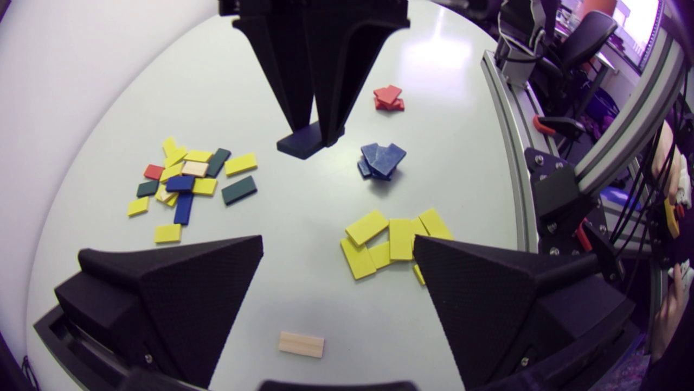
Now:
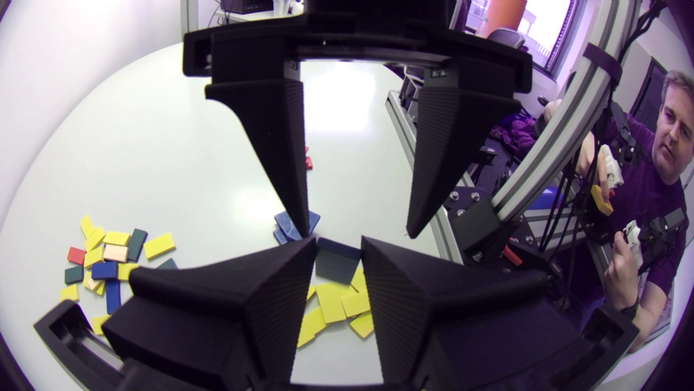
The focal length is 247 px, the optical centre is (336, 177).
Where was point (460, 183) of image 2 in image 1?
[546, 150]
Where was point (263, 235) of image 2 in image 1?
[347, 164]
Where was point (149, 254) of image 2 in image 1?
[229, 171]
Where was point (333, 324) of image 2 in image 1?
[398, 262]
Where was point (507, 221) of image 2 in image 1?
[585, 194]
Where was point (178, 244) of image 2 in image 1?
[260, 164]
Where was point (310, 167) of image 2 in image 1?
[401, 108]
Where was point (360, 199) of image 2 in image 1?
[448, 146]
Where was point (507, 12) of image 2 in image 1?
[601, 1]
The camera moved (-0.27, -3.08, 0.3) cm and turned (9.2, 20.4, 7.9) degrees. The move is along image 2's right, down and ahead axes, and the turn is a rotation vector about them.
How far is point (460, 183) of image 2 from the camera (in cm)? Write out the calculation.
In image 1: (546, 150)
Lens distortion: too large to triangulate
Depth ≈ 33.7 cm
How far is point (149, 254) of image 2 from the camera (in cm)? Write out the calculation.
In image 1: (229, 171)
Lens distortion: too large to triangulate
Depth ≈ 21.4 cm
